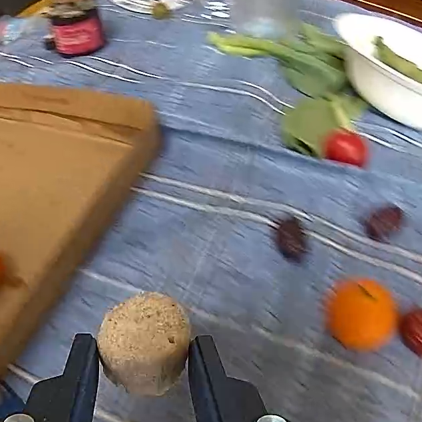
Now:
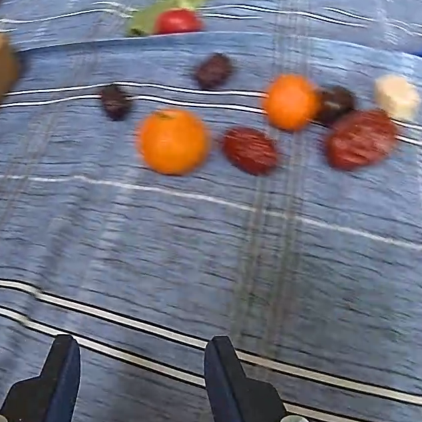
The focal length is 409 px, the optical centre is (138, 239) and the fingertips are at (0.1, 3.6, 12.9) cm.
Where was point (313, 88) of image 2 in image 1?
out of view
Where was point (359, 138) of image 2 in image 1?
out of view
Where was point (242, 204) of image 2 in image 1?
[408, 387]
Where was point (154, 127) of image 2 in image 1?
[353, 300]
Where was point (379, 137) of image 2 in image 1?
out of view
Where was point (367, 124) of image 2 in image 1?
out of view
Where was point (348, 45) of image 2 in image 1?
out of view
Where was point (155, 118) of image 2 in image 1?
[355, 289]
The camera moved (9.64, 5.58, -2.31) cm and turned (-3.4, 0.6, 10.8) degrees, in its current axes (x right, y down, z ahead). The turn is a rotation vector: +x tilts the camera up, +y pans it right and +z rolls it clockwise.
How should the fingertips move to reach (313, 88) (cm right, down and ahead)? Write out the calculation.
Match in image 1: out of view, so can't triangulate
Depth ≈ 19.3 cm
Right of the camera ≈ 9.3 cm
Down from the camera ≈ -8.0 cm
Offset = (right, down, depth) − fingertips = (9.3, -8.0, 19.3) − (0.1, 3.6, 12.9) = (9.2, -11.6, 6.4) cm
Between the fingers? no
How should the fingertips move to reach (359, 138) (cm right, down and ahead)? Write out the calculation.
Match in image 1: out of view, so can't triangulate
Depth ≈ 17.6 cm
Right of the camera ≈ 10.9 cm
Down from the camera ≈ -4.9 cm
Offset = (right, down, depth) − fingertips = (10.9, -4.9, 17.6) − (0.1, 3.6, 12.9) = (10.8, -8.5, 4.7) cm
Between the fingers? no
